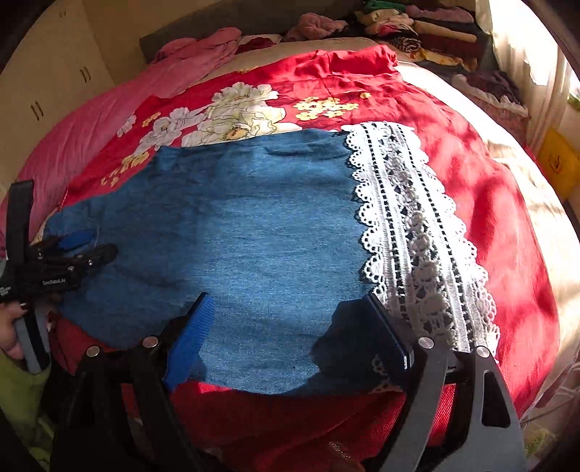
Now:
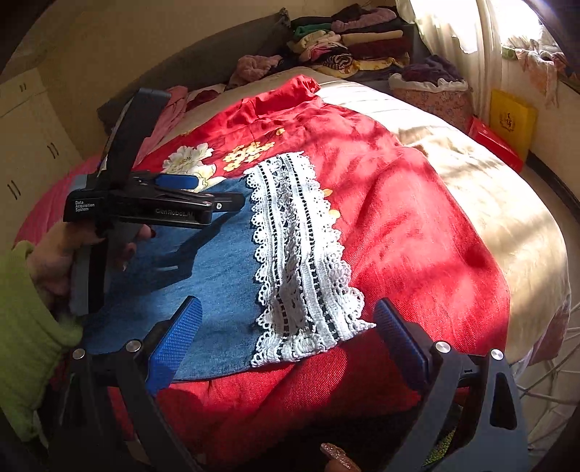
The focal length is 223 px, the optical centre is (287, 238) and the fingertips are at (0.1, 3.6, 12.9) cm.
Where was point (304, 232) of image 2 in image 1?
[437, 234]
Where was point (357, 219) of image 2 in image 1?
[471, 230]
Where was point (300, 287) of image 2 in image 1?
[447, 312]
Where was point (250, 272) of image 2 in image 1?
[352, 261]
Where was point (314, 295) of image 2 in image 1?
[464, 327]
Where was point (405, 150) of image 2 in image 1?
[499, 165]
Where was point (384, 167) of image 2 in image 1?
[488, 178]
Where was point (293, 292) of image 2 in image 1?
[431, 314]
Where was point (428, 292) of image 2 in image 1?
[524, 327]
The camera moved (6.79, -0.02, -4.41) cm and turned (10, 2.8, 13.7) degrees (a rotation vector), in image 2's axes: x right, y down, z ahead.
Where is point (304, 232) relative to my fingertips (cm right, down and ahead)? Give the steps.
Same point in image 1: (437, 234)
Lens distortion: too large to triangulate
Depth by eye ~ 15.6 cm
Right of the camera = (x - centre x) * depth / focal length = (304 - 287) * 15.6 / 223 = 1.2 cm
Down from the camera = (y - centre y) * depth / focal length = (232 - 238) * 15.6 / 223 = -0.4 cm
From the fingertips = (right, down, depth) - fingertips = (1.2, -0.4, 15.6) - (0.1, 3.6, 12.9) = (1.1, -4.0, 2.7) cm
Between the fingers? no
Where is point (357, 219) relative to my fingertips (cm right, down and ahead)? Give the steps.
Same point in image 1: (471, 230)
Lens distortion: too large to triangulate
Depth by eye ~ 17.1 cm
Right of the camera ~ 5.6 cm
Down from the camera ~ -1.5 cm
From the fingertips = (right, down, depth) - fingertips = (5.6, -1.5, 17.1) - (0.1, 3.6, 12.9) = (5.5, -5.1, 4.2) cm
Between the fingers? no
